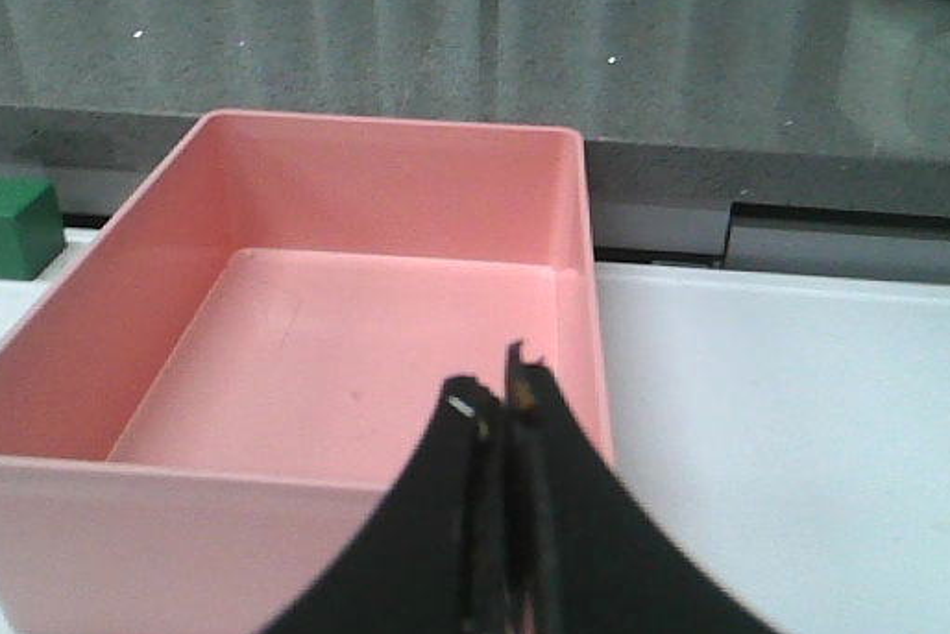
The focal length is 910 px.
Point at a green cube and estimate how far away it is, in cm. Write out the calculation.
Pixel: (2, 224)
Opposite edges: (2, 178), (2, 276)
Size in the image = 276 - 178 = 98 px
Real size ≈ 6.5 cm
Distance from the camera = focal length · real size / size in the image = 910 · 6.5 / 98 = 60.4 cm
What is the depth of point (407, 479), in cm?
8.7
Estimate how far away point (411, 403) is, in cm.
48.7
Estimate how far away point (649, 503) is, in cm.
43.7
